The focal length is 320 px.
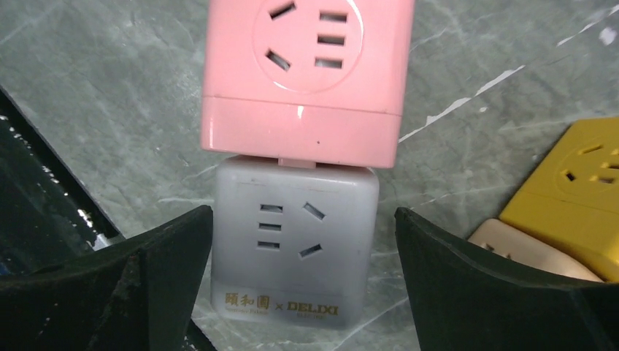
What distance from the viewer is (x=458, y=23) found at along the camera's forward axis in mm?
143

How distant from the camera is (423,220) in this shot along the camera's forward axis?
12.4cm

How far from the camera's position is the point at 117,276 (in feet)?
0.25

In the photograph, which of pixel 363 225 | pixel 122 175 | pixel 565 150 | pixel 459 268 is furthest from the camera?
pixel 122 175

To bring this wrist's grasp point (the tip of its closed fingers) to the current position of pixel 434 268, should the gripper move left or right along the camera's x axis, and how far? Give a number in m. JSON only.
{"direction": "right", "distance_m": 0.043}

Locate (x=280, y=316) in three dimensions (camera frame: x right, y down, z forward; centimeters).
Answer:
(-1.2, 5.0, 11.0)

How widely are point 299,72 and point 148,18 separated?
103 millimetres

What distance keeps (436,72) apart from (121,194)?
17.2 centimetres

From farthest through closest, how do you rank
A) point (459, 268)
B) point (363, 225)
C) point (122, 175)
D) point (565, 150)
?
point (122, 175) > point (565, 150) > point (363, 225) > point (459, 268)

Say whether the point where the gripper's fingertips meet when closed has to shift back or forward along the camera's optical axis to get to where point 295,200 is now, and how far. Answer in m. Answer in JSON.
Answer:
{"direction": "back", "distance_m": 0.046}

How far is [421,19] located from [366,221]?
3.88 inches

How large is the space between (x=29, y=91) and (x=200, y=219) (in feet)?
0.38

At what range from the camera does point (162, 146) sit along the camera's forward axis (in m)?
0.16

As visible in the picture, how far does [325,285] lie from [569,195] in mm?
105

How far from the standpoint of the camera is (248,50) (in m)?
0.09

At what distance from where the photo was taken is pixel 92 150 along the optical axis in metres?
0.16

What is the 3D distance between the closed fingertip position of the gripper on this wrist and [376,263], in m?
0.05

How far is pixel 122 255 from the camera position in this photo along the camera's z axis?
8.5 cm

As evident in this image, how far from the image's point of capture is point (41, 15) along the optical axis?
0.485 feet

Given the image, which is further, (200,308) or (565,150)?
(200,308)

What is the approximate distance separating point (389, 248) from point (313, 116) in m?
0.10

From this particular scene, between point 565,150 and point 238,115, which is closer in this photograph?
point 238,115

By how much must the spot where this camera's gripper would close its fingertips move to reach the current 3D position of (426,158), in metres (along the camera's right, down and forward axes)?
(0.061, -0.026, 0.008)

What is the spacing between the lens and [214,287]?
110 mm

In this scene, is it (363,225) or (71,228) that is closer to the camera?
(363,225)

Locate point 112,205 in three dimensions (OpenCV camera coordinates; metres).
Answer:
(-0.109, 0.017, 0.169)

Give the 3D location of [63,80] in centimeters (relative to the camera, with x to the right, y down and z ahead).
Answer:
(-12.4, -4.6, 15.4)
